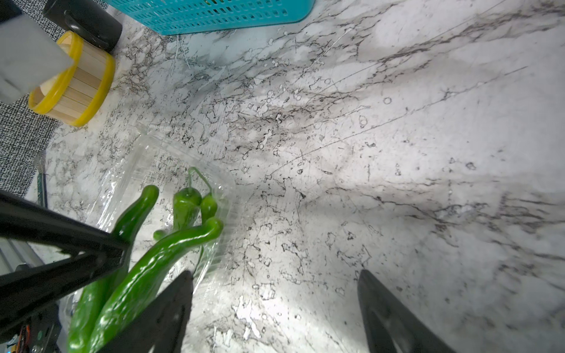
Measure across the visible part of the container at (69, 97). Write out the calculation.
Real size ≈ 15.1 cm
Opposite edges: (55, 118), (93, 46)
Size in pixels = sqrt((93 - 55)^2 + (118 - 46)^2) = 81 px
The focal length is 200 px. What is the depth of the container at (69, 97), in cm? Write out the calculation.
Distance = focal length * real size / size in pixels = 200 * 15.1 / 81 = 37.3 cm
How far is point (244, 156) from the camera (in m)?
0.20
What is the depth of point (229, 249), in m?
0.18
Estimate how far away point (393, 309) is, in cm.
7.3
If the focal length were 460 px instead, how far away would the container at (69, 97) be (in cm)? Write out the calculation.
Distance = focal length * real size / size in pixels = 460 * 15.1 / 81 = 85.8 cm
